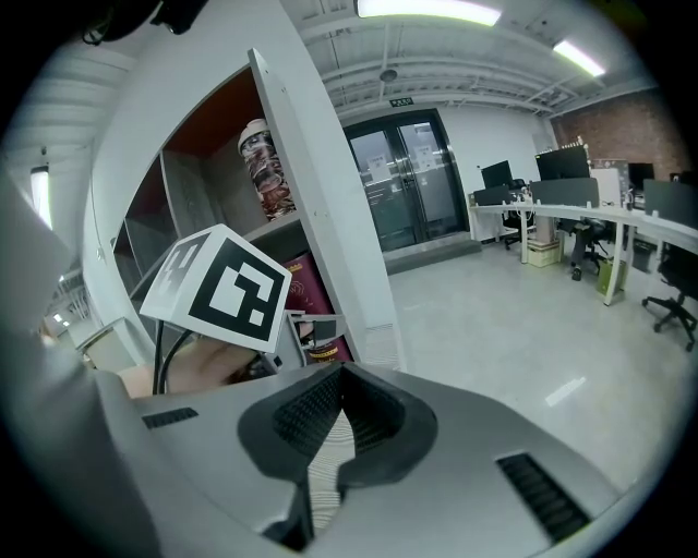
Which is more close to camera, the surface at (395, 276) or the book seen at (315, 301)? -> the book seen at (315, 301)
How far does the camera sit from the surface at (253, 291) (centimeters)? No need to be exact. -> 10 centimeters
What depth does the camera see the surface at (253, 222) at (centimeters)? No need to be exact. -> 33 centimeters
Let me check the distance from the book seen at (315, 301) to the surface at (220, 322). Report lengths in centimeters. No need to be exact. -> 13 centimeters
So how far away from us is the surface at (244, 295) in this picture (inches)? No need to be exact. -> 4 inches
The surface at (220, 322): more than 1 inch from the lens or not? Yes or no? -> yes
